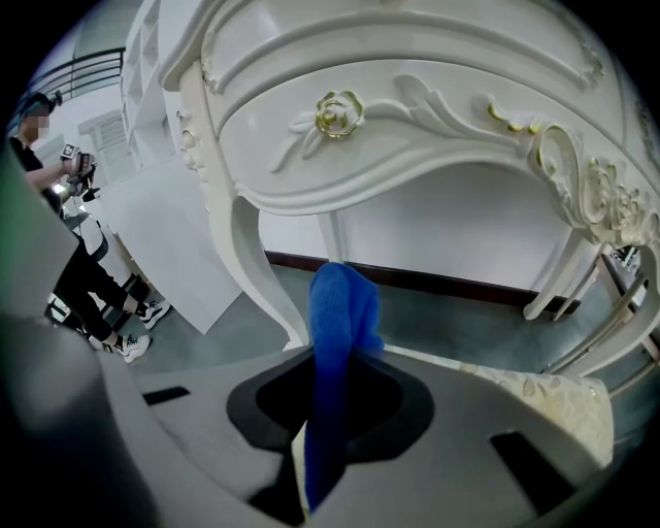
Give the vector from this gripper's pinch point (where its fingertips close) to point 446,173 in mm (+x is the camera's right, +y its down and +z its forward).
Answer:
(340, -332, 253)

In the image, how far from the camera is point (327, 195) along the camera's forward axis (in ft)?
0.329

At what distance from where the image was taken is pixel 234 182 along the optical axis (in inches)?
5.87

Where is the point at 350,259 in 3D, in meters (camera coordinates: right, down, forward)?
(0.078, -0.039, 0.711)

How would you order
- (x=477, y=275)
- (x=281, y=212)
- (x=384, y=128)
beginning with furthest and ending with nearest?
1. (x=477, y=275)
2. (x=281, y=212)
3. (x=384, y=128)

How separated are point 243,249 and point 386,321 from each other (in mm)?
558

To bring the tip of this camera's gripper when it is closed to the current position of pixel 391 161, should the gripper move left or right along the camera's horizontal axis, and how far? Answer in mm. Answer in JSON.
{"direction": "right", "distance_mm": 41}

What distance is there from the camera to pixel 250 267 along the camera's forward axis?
23.8cm

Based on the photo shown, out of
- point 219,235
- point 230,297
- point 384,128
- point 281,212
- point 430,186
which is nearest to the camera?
point 384,128

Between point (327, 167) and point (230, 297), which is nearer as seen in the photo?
point (327, 167)

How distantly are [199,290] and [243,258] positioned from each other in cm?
60.6

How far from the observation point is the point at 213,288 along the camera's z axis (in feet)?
2.124

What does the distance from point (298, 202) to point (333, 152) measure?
0.147 ft

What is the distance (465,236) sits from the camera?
43.7 cm

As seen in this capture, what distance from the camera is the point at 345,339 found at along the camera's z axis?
94 mm

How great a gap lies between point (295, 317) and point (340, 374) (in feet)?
1.001

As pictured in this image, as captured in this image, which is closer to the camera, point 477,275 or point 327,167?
point 327,167

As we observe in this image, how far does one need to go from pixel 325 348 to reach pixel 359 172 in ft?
0.362

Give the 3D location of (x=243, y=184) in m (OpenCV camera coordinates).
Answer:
(-0.088, -0.083, 0.130)

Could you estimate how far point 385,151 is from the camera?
0.074m

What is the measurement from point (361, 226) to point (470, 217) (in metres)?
0.388

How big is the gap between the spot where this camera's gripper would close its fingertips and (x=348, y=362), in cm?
2.4

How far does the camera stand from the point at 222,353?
1.781 ft

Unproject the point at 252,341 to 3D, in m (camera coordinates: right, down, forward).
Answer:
(-0.340, 0.310, 0.573)

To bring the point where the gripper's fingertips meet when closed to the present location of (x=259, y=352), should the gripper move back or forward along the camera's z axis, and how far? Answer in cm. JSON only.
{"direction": "forward", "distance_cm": 43.2}

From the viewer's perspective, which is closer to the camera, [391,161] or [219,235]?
[391,161]

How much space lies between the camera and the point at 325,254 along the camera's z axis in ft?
2.476
